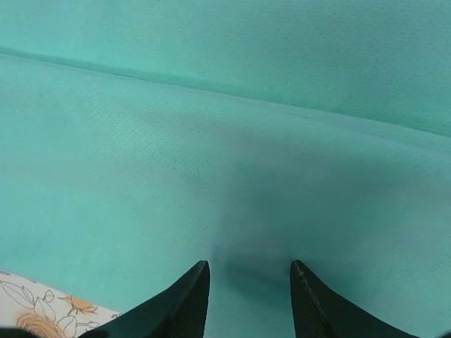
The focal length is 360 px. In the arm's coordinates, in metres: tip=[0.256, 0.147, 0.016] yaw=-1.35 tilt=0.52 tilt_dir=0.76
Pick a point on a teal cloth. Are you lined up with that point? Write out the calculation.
Teal cloth: at (103, 179)
Where the gripper would land: (253, 261)
Error right in the image ≈ -0.068 m
Error up in the image ≈ 0.031 m
Image right, in the arm's axes = (cos(yaw), sin(yaw)) = (cos(-1.35), sin(-1.35)) = (0.219, -0.976)
Image up, in the arm's axes = (-sin(yaw), cos(yaw)) = (0.976, 0.219)
Move = error right * image right + error up * image up = -0.068 * (0.219, -0.976) + 0.031 * (0.976, 0.219) = (0.015, 0.073) m
Target = tip + move = (0.256, 0.147) + (0.015, 0.073) = (0.271, 0.220) m
Length of the move = sqrt(0.015^2 + 0.073^2) = 0.075 m
Lined up (within 0.02 m)? 0.075 >= 0.02, so no
